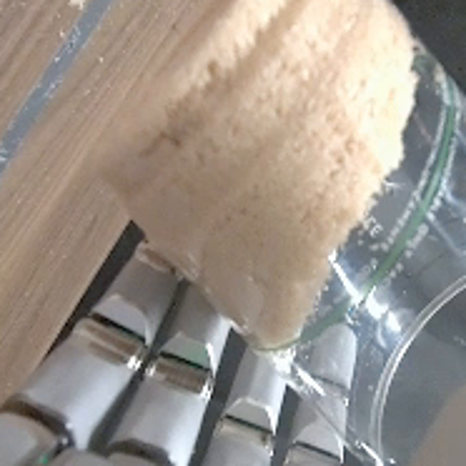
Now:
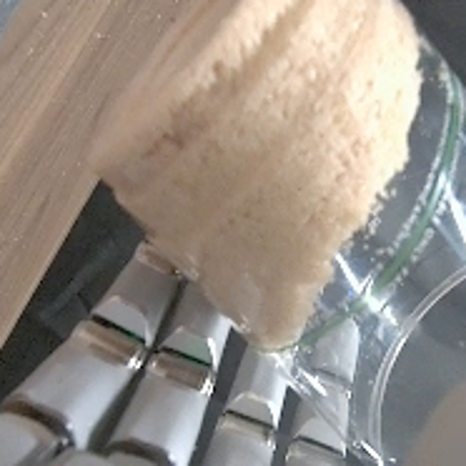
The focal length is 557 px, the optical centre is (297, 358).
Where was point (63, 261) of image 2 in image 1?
[105, 276]
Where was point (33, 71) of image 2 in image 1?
[88, 108]
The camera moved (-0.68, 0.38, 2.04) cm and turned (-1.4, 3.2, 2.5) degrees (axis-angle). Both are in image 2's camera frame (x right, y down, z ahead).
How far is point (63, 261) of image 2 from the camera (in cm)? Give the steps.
Match in image 1: (105, 276)
Lens distortion: small, but non-square pixels can throw off triangulation
Estimated depth: about 53.0 cm
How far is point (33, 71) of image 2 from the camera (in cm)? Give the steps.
Match in image 1: (88, 108)
Lens distortion: small, but non-square pixels can throw off triangulation
Estimated depth: about 30.4 cm
